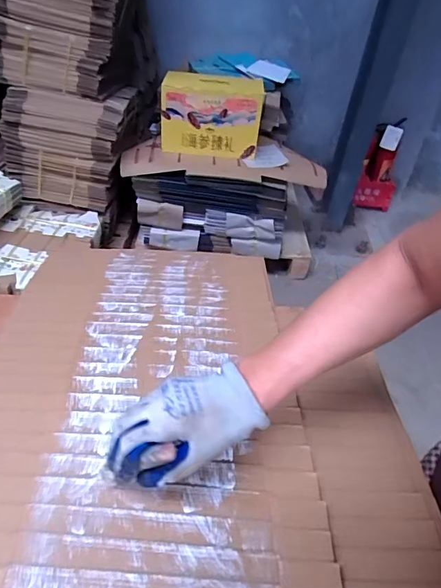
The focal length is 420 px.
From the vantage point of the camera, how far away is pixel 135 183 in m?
1.712

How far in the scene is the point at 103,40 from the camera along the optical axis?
1.441 metres

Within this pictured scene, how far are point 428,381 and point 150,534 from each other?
4.739 feet

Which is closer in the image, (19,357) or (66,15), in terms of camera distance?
(19,357)

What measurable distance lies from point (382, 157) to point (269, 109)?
0.930 m

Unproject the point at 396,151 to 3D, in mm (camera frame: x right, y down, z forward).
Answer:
(1056, -868, 2547)

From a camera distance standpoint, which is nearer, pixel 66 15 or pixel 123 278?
pixel 123 278

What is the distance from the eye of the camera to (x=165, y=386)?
1.291ft

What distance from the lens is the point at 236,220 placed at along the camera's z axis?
178.0 centimetres

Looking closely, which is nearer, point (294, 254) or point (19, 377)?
point (19, 377)

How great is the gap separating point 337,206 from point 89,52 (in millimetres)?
1567

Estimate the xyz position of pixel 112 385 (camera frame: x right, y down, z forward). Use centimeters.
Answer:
(-14.7, 12.1, 57.1)

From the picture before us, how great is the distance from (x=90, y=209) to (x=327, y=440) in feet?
4.884

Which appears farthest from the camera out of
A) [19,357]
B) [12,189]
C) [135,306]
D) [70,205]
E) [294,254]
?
[294,254]

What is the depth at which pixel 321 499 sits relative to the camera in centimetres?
49.4

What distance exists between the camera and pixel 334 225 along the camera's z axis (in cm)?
247.8

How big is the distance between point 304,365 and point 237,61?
2.200m

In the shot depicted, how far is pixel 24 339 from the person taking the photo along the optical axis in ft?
2.066

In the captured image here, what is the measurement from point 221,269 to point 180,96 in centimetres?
106.8

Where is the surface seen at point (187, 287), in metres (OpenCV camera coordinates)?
(-0.062, -0.015, 0.771)

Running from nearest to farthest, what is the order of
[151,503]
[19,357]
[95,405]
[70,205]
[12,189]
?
[151,503] → [95,405] → [19,357] → [12,189] → [70,205]

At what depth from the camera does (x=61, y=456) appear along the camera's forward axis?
0.490 meters

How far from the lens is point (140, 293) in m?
0.741
